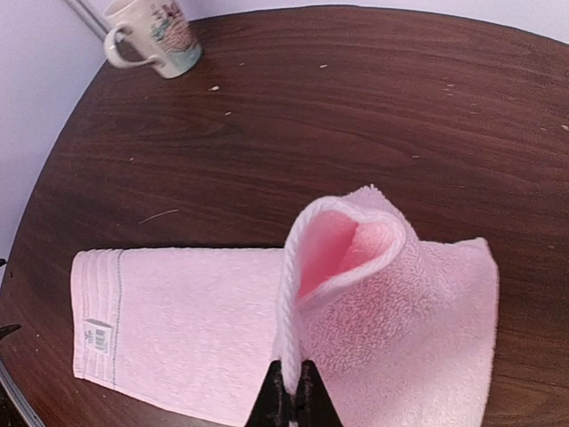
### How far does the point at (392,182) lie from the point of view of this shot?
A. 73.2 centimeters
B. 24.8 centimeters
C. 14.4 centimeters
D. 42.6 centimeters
B

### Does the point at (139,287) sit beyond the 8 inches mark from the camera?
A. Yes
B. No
A

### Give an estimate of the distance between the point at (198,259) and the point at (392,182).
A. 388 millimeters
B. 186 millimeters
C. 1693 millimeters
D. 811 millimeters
B

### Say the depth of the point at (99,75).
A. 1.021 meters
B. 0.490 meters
B

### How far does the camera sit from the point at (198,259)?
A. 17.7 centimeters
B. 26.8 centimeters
B

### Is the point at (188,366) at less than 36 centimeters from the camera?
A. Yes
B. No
A

